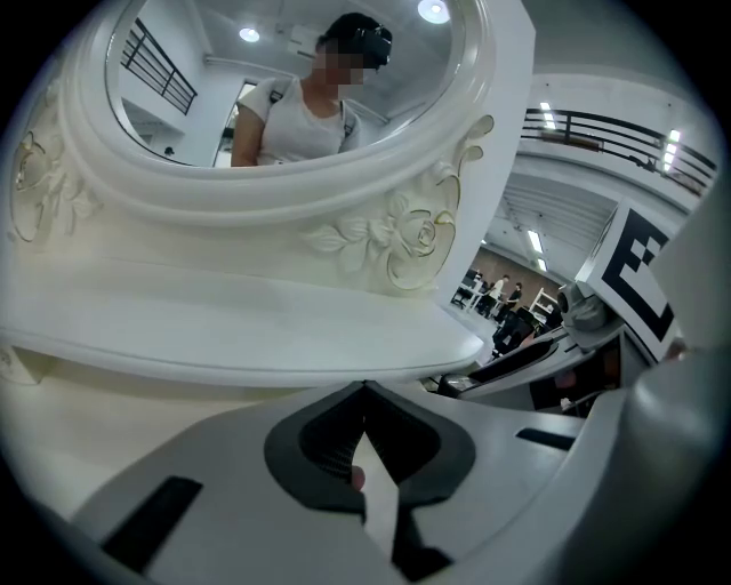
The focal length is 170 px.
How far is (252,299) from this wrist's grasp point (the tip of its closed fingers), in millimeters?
116

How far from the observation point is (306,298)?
17.0cm

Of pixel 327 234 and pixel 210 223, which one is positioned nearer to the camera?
pixel 210 223

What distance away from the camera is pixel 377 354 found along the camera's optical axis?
0.131 metres

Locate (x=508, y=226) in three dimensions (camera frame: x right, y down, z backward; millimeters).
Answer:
(3070, -1458, -2908)

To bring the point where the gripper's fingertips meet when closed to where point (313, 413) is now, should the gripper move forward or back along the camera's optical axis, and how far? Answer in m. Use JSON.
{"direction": "back", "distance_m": 0.047}

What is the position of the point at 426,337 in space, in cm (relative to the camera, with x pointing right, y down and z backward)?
(7.0, 4.8, -18.6)

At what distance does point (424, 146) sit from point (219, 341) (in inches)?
9.90

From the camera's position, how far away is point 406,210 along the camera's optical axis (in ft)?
0.628

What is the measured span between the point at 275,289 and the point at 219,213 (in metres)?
0.087

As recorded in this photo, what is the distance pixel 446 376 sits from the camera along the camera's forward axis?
14.5 centimetres

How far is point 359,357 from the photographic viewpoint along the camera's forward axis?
0.395 feet

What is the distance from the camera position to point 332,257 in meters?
0.190

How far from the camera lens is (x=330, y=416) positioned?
0.217ft

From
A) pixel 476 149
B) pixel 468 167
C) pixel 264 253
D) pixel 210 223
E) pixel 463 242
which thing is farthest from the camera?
pixel 463 242

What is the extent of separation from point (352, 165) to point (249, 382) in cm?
18.2

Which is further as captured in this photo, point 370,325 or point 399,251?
point 399,251

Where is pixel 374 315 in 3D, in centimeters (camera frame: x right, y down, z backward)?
(1.1, 2.3, -18.9)

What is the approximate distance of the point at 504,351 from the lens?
245.5 cm

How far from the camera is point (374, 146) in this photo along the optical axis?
0.444 ft

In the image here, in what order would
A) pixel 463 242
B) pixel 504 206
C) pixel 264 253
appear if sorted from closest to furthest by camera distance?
pixel 264 253 → pixel 463 242 → pixel 504 206

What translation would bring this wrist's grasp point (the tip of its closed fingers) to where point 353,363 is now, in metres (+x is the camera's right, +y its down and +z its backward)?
(-0.015, -0.007, -0.002)

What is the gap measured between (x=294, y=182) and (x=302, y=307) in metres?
0.110

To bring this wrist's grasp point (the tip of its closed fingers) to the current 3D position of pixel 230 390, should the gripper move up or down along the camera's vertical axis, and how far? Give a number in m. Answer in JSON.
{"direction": "down", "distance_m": 0.041}

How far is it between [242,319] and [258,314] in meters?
0.013

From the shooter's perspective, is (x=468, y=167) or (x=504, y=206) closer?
(x=468, y=167)

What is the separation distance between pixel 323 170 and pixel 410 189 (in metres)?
0.106
